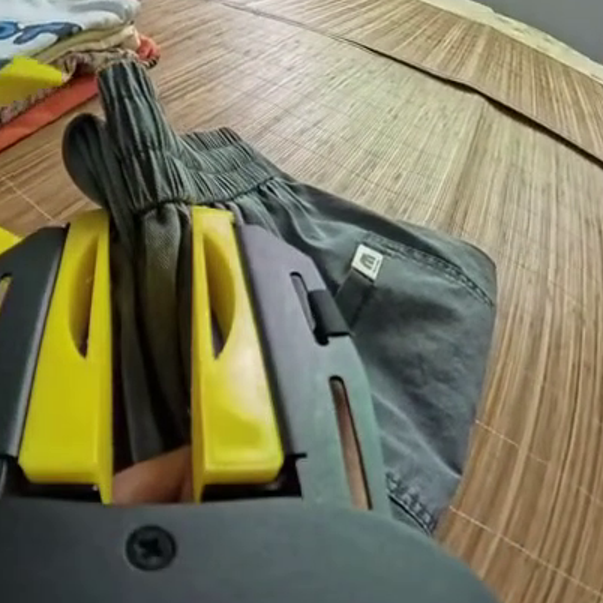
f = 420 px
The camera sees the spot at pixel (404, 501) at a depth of 23.7cm.
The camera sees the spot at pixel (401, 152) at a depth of 53.7cm.
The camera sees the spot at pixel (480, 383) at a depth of 31.5cm.
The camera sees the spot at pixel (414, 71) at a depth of 72.5cm.
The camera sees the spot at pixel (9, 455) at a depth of 5.5cm.
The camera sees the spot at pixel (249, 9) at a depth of 78.7cm.
